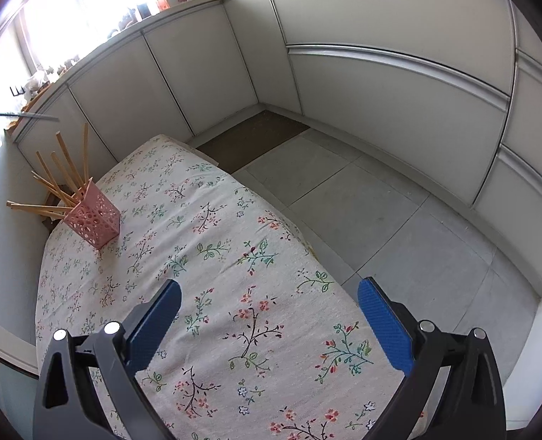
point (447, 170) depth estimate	41.6 cm
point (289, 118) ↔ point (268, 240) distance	95.6 cm
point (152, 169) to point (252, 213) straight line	31.8 cm
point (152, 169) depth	43.3 cm
